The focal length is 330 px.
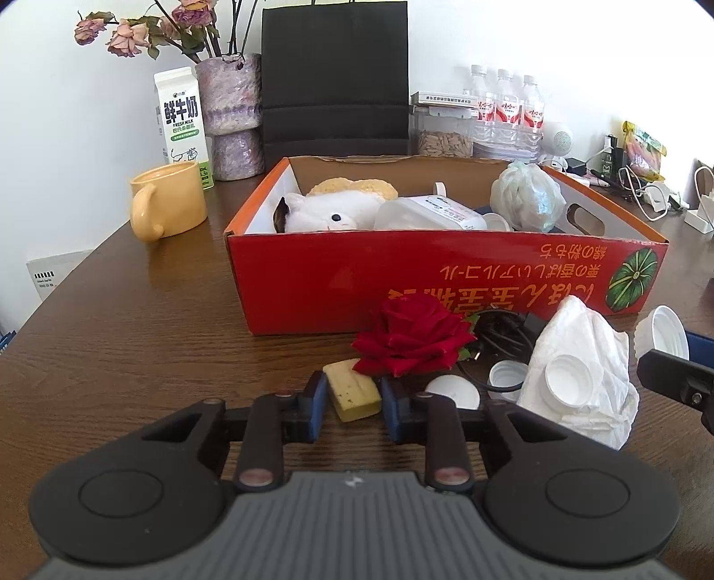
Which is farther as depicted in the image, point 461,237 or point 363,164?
point 363,164

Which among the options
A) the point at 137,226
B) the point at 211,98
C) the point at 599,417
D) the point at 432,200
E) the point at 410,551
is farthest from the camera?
the point at 211,98

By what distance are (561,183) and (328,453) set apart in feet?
1.242

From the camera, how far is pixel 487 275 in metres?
0.186

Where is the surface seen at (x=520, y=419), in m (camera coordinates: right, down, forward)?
(0.047, 0.035, 0.082)

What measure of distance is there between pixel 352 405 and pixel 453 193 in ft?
1.039

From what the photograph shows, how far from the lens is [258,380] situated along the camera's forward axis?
0.180 m

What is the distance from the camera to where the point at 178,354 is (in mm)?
197

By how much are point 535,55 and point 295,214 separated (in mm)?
706

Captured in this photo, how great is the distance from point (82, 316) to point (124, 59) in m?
0.671

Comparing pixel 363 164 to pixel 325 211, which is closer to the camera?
pixel 325 211

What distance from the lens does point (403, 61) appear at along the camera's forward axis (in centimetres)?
45.3

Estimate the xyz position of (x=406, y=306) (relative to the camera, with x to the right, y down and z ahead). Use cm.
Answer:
(2.7, 0.4, 17.3)

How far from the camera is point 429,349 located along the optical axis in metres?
0.151

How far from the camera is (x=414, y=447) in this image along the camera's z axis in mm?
144

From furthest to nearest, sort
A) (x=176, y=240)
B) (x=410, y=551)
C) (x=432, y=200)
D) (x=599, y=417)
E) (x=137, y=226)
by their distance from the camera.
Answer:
(x=176, y=240) > (x=137, y=226) > (x=432, y=200) > (x=599, y=417) > (x=410, y=551)

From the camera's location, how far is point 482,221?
9.61 inches

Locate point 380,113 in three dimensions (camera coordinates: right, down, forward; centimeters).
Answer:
(4.4, -31.7, 50.9)

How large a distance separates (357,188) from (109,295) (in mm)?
257

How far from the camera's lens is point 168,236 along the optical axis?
1.186ft

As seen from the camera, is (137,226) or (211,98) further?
(211,98)

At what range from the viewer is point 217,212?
0.421 m

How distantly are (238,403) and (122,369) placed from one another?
3.79 inches
